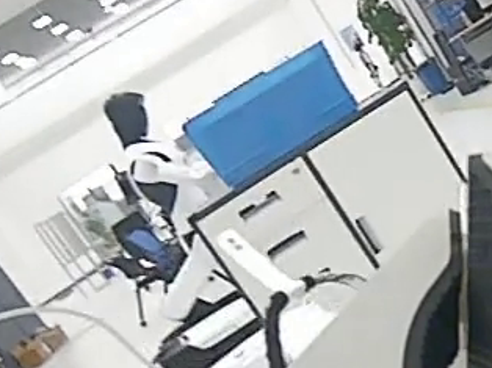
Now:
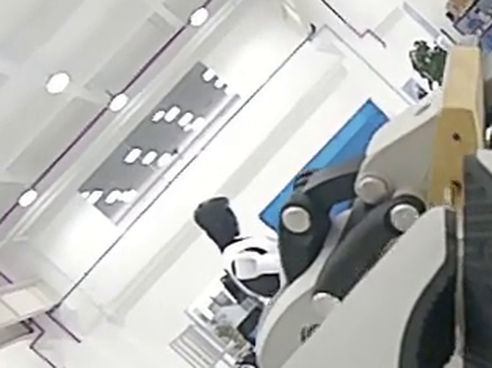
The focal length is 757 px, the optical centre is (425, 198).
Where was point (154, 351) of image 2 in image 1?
[15, 229]
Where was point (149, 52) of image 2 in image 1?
out of view
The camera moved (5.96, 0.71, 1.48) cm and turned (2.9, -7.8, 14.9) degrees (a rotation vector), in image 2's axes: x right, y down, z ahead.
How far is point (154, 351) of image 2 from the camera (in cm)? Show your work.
Match in image 1: (15, 229)
Lens distortion: too large to triangulate
Depth by eye ≈ 709.0 cm
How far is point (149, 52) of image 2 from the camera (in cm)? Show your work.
Match in image 1: out of view, so can't triangulate
Depth by eye ≈ 724.4 cm
